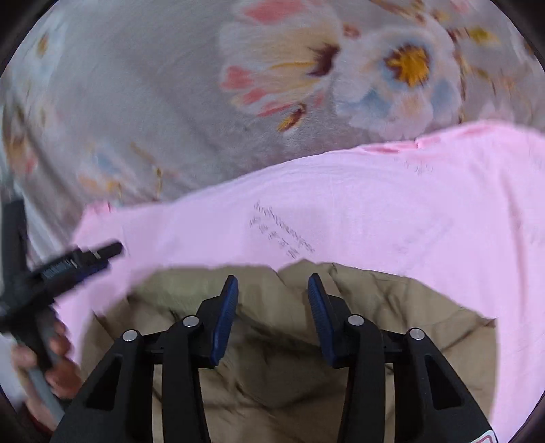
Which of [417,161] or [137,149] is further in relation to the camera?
[137,149]

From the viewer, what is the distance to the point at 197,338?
7.2 centimetres

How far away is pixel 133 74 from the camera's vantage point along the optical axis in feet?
0.654

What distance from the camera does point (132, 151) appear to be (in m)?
0.334

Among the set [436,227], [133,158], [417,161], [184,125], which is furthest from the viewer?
[133,158]

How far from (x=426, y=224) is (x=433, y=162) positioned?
0.124 meters

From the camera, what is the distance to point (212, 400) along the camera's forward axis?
0.132 metres

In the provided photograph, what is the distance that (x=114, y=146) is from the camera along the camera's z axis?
0.320 metres

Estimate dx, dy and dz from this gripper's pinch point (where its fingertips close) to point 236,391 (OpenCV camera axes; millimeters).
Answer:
(-32, 96, 5)

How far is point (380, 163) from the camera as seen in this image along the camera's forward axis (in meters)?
0.262

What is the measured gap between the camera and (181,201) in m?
0.405

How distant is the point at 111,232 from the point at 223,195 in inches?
12.41

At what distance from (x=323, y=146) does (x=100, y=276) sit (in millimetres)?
503

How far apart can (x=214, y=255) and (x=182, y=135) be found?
0.691ft

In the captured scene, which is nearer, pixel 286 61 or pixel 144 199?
pixel 286 61

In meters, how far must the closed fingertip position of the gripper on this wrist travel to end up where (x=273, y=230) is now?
0.127

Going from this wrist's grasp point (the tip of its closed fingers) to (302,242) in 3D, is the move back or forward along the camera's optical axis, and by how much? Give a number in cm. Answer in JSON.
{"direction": "forward", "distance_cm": 9.8}

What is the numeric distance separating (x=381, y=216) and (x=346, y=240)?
4.9cm

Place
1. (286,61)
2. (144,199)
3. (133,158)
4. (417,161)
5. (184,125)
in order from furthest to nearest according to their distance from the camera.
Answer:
(144,199) > (133,158) > (184,125) > (417,161) > (286,61)

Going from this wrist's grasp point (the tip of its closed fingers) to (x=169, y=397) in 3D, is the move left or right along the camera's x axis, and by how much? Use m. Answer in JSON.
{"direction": "left", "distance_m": 0.032}

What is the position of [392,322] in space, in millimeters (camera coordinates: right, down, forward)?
(86, 67, 125)

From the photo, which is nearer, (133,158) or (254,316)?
(254,316)

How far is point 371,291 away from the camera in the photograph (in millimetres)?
145

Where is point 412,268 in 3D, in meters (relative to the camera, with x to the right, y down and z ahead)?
(0.127, 0.036, 0.163)

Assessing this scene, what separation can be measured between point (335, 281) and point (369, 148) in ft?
0.785

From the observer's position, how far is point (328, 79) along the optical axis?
0.727 feet

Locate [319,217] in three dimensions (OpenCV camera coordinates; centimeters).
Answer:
(5.1, -1.4, 23.8)
